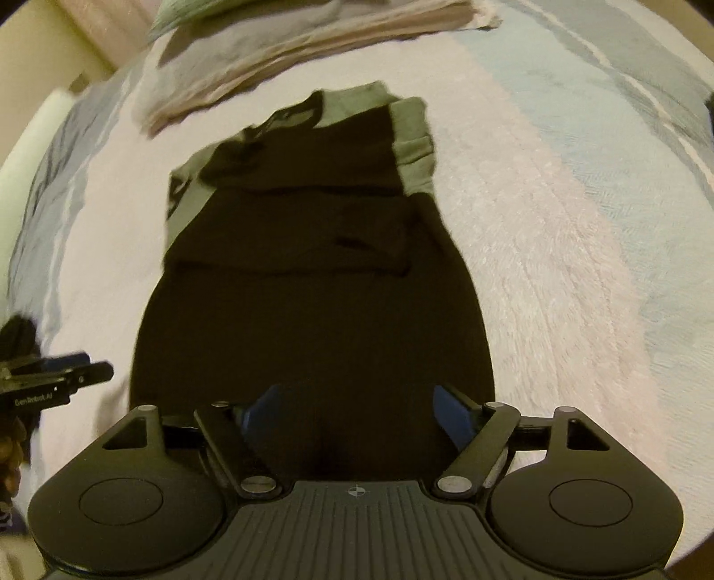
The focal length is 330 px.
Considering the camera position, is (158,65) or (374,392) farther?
(158,65)

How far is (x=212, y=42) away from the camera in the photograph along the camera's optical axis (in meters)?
0.437

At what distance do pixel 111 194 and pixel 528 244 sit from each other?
0.683 m

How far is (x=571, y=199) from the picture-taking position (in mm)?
257

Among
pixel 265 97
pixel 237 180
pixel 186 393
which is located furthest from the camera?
pixel 265 97

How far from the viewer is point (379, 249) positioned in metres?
0.288

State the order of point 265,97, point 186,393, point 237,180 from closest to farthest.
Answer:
point 186,393
point 237,180
point 265,97

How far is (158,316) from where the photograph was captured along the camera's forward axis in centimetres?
33.3

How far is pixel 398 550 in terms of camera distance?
0.042 meters

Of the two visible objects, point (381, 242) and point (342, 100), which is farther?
point (342, 100)

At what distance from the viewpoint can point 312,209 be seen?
322 mm

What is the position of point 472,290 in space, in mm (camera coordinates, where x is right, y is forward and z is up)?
(99, 254, 15)

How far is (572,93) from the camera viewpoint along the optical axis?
298 millimetres

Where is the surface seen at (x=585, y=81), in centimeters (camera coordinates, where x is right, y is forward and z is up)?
(33.8, 30.0, 32.4)

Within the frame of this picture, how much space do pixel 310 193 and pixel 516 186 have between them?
20.6 centimetres

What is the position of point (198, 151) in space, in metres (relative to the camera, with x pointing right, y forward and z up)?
(-0.230, 0.436, 0.243)

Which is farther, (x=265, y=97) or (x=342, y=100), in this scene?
(x=265, y=97)

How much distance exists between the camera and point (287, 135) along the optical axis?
37.6 centimetres

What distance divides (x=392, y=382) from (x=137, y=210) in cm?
47.1

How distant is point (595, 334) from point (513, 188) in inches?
6.04

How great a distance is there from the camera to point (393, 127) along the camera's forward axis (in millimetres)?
329

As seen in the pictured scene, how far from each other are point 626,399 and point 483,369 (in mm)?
133

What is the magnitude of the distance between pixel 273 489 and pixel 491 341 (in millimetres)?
223
